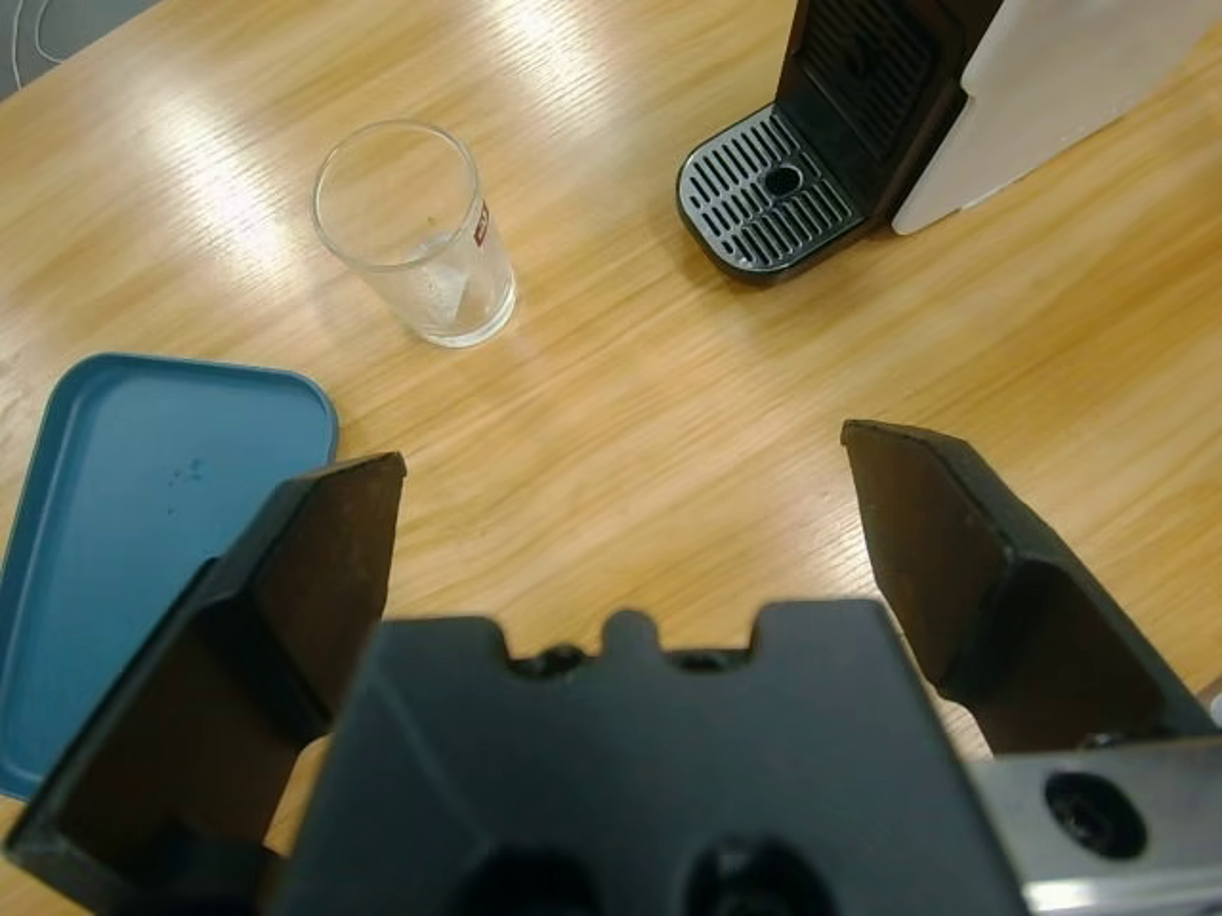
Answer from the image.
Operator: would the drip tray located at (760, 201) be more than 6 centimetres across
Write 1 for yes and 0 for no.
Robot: 1
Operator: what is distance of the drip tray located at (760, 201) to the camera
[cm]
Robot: Approximately 29.4 centimetres.
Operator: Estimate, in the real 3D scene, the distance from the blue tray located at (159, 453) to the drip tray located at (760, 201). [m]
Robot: The distance is about 0.353 metres.
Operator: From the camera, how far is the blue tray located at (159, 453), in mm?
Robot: Roughly 311 millimetres from the viewpoint.
